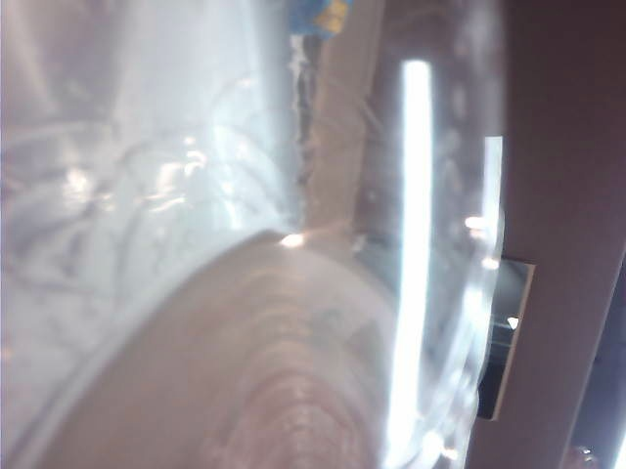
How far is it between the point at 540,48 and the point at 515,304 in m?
0.284

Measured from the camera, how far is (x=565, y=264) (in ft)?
1.636

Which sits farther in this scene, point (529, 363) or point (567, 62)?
point (529, 363)

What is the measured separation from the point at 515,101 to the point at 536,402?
352mm

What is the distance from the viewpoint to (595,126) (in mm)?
470

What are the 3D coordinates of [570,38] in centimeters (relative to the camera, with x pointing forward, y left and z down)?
(46.5, -26.3, -20.3)

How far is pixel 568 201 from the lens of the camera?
0.488 metres

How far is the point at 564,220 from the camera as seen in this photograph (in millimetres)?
491

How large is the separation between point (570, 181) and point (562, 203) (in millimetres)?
25

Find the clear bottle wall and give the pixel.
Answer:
(197, 195)

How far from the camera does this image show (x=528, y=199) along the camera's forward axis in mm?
497

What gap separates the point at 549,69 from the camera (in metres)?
0.475

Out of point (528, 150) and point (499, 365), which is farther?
point (499, 365)

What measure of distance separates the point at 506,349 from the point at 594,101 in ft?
0.959

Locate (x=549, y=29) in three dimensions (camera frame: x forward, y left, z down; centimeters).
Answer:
(47.0, -24.3, -21.4)

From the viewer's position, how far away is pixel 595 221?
48.4 centimetres

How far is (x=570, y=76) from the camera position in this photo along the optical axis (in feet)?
1.540
